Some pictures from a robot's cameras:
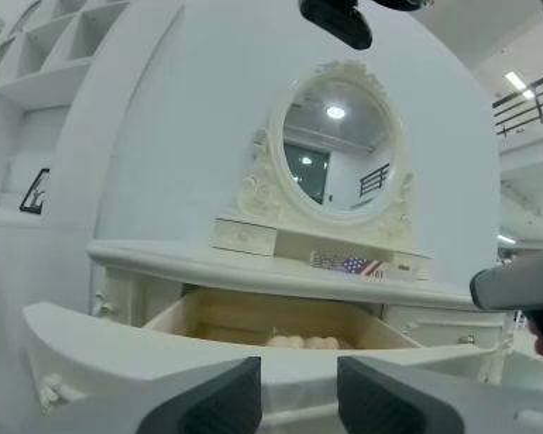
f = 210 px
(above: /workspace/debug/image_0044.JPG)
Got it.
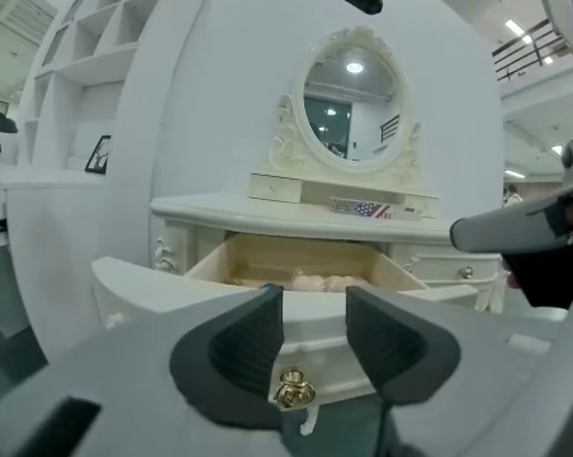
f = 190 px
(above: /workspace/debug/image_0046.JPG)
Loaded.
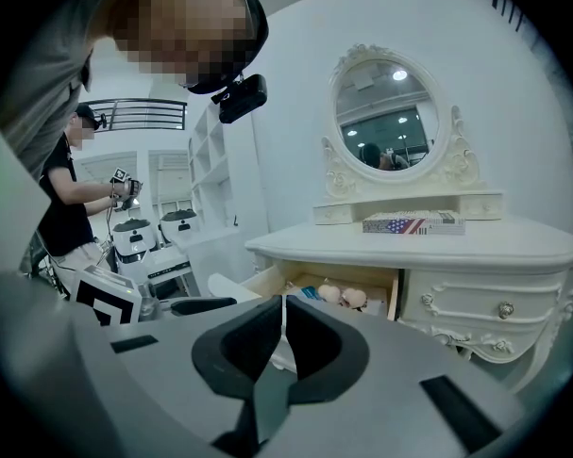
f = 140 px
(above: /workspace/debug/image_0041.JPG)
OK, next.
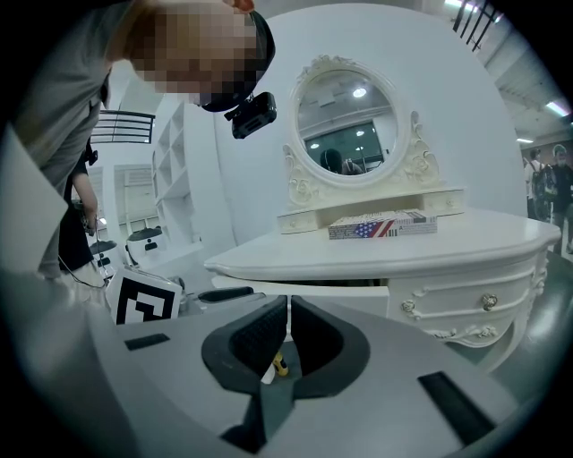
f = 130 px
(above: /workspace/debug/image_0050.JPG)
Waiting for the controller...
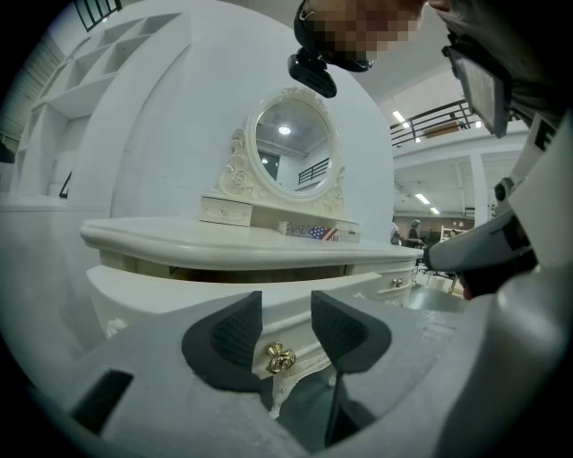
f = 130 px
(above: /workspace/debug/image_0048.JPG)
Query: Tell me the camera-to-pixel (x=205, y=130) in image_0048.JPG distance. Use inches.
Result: That's 18.4 inches.
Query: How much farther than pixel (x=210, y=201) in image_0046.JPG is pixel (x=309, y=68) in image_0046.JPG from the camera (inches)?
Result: It's 8.2 inches farther away.
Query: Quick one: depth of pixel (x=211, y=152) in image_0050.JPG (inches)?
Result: The depth is 31.1 inches.
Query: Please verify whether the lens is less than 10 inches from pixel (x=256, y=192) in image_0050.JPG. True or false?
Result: False.
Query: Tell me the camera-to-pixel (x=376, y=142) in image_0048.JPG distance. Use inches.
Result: Roughly 36.8 inches from the viewpoint.
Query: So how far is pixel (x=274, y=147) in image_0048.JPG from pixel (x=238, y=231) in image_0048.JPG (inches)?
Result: Looks like 20.0 inches.
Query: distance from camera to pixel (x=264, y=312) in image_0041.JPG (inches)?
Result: Roughly 3.3 inches.
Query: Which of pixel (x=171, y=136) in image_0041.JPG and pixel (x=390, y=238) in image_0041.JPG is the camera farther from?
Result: My answer is pixel (x=171, y=136) in image_0041.JPG.
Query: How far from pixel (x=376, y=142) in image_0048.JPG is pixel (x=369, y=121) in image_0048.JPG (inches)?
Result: Around 7.7 inches, point to point.
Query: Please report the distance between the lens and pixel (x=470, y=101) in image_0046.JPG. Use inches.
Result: The depth is 24.0 inches.
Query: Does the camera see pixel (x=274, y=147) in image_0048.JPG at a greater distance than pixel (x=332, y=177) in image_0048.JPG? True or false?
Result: False.
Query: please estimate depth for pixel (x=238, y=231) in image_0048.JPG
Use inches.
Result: Roughly 12.3 inches from the viewpoint.
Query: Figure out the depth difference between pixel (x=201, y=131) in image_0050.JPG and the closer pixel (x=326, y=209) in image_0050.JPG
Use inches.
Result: Pixel (x=201, y=131) in image_0050.JPG is farther by 9.2 inches.
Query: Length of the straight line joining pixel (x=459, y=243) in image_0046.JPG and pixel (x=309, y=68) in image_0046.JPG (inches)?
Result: Roughly 33.9 inches.
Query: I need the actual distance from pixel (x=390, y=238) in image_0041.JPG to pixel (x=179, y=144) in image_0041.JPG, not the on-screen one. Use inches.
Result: The distance is about 132.0 inches.
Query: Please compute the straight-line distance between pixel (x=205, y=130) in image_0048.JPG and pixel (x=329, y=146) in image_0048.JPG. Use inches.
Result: It's about 26.6 inches.
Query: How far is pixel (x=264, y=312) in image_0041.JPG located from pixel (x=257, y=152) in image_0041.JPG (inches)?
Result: About 43.7 inches apart.
